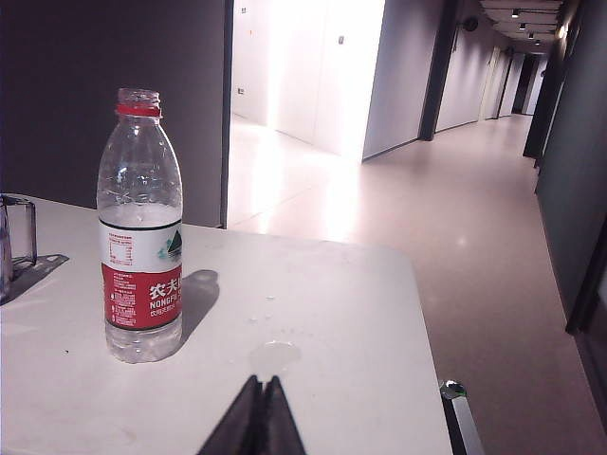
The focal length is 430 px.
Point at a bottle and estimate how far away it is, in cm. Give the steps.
Pixel: (139, 201)
Edges: (139, 89), (139, 362)
Span in pixels = 362 - 89 = 273 px
Actual span ≈ 23.0 cm
Depth = focal length × actual span / span in pixels = 430 × 23.0 / 273 = 36.2 cm
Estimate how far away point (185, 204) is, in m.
2.330
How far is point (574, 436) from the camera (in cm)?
142.9
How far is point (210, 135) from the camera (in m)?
2.387
